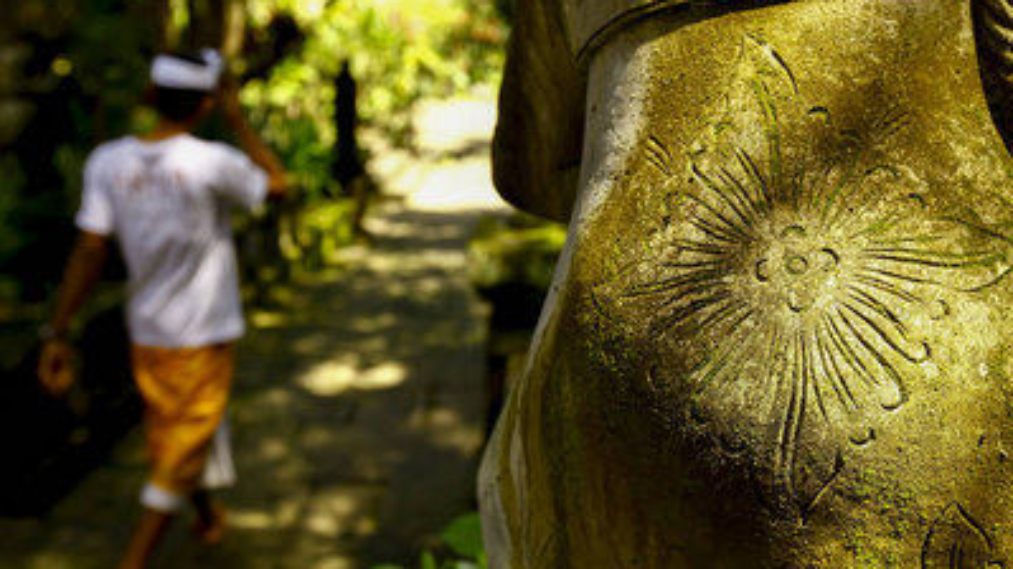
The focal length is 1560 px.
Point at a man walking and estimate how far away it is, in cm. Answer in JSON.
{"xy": [171, 295], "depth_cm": 472.0}
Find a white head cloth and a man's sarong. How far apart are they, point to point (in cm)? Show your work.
White head cloth: at (189, 72), depth ≈ 461.3 cm
Man's sarong: at (181, 415), depth ≈ 480.9 cm
Gap in the image plane ≈ 103.2 cm
Depth gap = 480.9 - 461.3 = 19.6 cm
Distance = √(gap in the image plane² + depth gap²) = √(103.2² + 19.6²) = 105.0 cm
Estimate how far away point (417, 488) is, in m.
5.750
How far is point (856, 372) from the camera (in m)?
2.563
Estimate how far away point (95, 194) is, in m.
4.585
